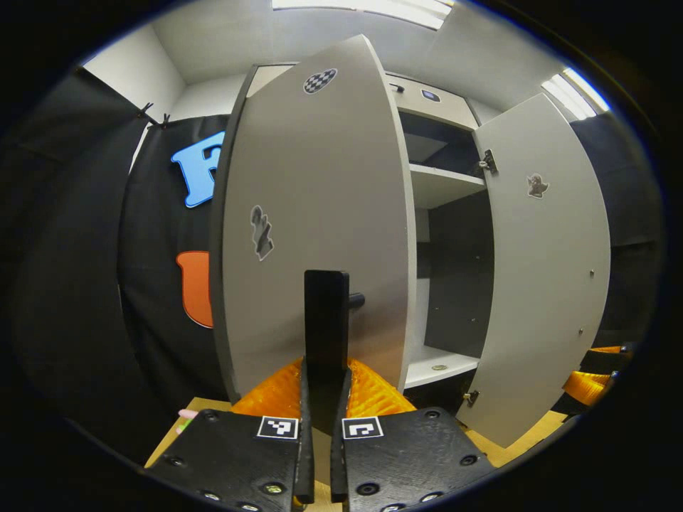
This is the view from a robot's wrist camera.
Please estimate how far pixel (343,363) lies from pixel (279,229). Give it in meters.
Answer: ~0.131m
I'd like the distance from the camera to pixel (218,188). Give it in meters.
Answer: ~0.246m
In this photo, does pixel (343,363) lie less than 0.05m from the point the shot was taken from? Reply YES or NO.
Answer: NO
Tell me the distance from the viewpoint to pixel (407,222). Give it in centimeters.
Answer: ~12.7cm
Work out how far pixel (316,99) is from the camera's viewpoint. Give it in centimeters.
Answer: ~16.7cm
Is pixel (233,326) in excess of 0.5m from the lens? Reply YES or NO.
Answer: NO
